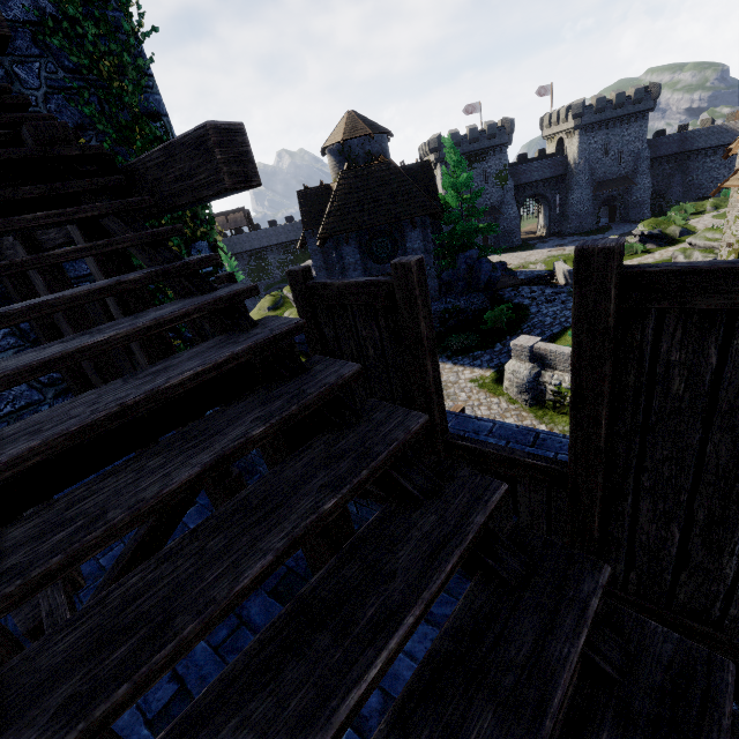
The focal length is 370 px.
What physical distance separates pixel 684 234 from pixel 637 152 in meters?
31.8

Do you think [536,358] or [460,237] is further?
[460,237]

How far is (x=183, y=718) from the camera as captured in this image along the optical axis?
0.92 meters

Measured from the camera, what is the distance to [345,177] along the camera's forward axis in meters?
21.6

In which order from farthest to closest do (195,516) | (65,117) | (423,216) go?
(423,216)
(65,117)
(195,516)

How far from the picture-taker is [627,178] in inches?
2152

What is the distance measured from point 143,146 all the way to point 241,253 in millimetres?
57743

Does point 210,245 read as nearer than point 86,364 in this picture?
No

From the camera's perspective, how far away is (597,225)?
189 ft

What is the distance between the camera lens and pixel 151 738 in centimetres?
263

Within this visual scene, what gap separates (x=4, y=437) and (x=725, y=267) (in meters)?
2.55

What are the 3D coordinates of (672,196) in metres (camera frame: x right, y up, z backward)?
(46.32, 26.38, -56.47)

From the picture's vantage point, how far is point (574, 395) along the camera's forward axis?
1798 millimetres

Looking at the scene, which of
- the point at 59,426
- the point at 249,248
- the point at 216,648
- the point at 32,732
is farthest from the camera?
the point at 249,248

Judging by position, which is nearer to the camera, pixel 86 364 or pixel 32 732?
pixel 32 732

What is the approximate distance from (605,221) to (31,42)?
239 ft

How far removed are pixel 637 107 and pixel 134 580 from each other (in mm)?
72423

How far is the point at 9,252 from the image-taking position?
5082mm

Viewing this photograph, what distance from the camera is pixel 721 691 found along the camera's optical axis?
103 cm

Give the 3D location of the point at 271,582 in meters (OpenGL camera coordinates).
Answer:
(-0.94, -2.04, -3.55)

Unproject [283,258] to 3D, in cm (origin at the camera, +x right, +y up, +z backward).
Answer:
(-1427, 1848, -6128)

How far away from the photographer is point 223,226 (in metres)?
59.0

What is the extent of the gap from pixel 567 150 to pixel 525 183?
7.14 m
